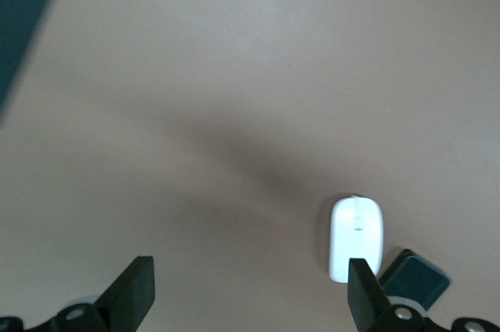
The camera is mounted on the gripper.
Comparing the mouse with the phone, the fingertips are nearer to the mouse.
